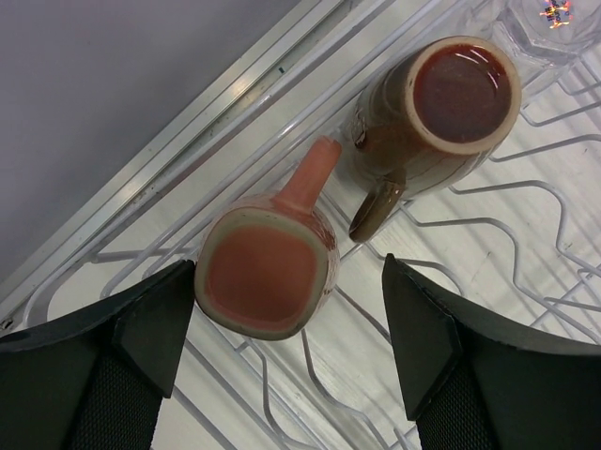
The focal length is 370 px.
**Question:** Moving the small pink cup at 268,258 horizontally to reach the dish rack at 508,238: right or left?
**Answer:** right

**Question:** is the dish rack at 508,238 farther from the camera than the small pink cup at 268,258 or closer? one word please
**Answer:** farther

